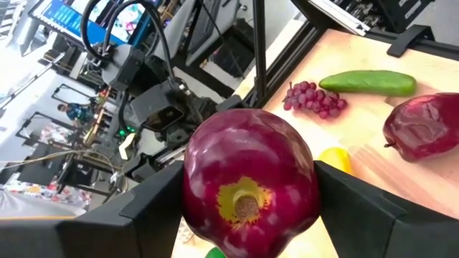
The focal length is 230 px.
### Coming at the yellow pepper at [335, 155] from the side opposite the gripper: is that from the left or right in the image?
right

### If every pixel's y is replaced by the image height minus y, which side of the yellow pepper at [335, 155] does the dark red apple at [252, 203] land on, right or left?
left

